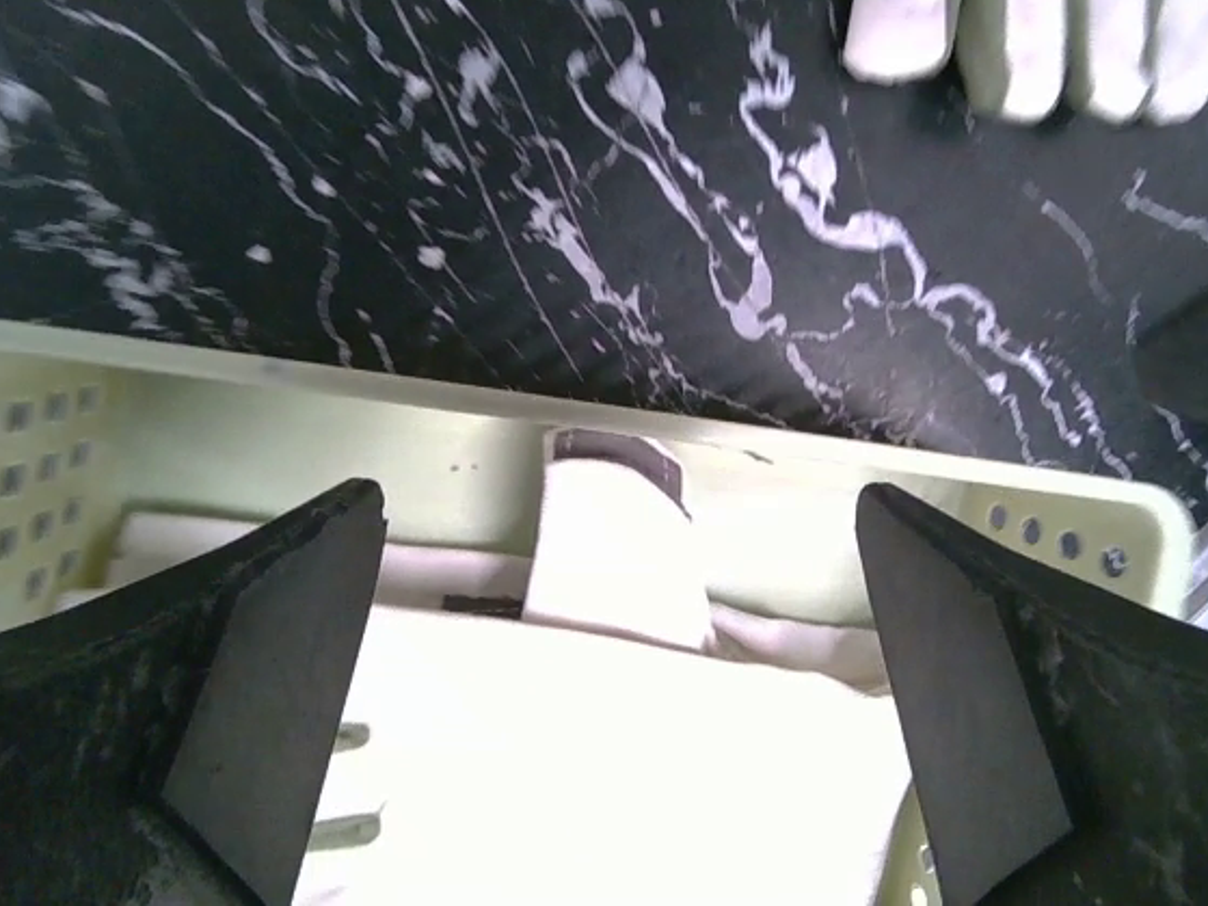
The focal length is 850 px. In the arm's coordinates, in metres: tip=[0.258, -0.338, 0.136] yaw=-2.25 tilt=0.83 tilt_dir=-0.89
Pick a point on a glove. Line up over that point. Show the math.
Glove: pixel (597, 734)
Going straight down, the gripper lands at: (553, 440)
Gap right in the picture: about 0.013 m
Gap up in the picture: about -0.088 m
Picture right, in the arm's axes = (cos(yaw), sin(yaw)) = (cos(-2.25), sin(-2.25)) = (-0.628, -0.778)
Picture up, in the arm's axes = (-sin(yaw), cos(yaw)) = (0.778, -0.628)
Move = gap right * picture right + gap up * picture up = 0.013 * (-0.628, -0.778) + (-0.088) * (0.778, -0.628) = (-0.077, 0.045) m
Goal = tip + move = (0.258, -0.338) + (-0.077, 0.045) = (0.181, -0.293) m
Distance to move = sqrt((-0.077)^2 + 0.045^2) = 0.089 m
Lined up before moving (within 0.02 m)? 0.089 >= 0.02, so no
